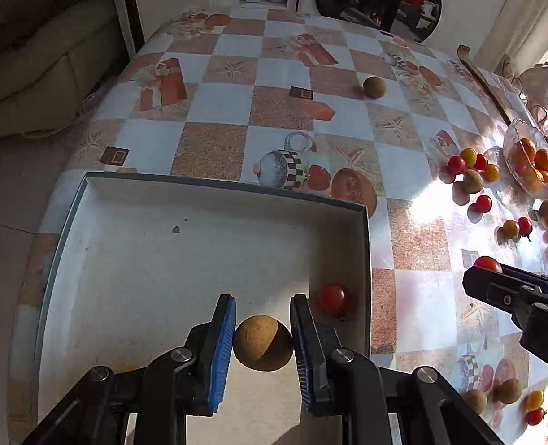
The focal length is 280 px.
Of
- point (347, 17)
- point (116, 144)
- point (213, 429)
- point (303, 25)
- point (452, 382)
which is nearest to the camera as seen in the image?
point (213, 429)

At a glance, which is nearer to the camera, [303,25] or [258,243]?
[258,243]

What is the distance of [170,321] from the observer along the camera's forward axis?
168mm

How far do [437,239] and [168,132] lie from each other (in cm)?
27.0

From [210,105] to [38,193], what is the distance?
100.8 cm

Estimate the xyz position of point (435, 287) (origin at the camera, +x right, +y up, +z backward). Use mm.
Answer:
(137, -54, -201)

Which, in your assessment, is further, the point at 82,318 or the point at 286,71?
the point at 286,71

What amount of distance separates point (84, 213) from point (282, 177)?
0.163m

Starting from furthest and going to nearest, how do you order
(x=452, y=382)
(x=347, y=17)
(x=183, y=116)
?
1. (x=347, y=17)
2. (x=183, y=116)
3. (x=452, y=382)

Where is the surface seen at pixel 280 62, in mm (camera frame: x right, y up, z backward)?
(9, 203, -310)

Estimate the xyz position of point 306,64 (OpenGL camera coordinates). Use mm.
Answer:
(43, 204, -314)

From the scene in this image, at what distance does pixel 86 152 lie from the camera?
0.219m

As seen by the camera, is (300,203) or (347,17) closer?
(300,203)

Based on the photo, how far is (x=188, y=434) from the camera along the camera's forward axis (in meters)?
0.135

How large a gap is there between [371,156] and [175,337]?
0.755 feet

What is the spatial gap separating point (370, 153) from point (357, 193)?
52mm

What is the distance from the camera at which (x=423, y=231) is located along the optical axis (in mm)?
223

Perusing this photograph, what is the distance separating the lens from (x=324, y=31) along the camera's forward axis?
367mm

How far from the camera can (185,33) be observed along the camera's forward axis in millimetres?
327

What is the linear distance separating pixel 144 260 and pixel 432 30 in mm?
1223

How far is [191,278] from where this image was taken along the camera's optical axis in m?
0.184

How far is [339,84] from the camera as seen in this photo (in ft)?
0.984

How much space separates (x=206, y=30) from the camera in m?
0.337
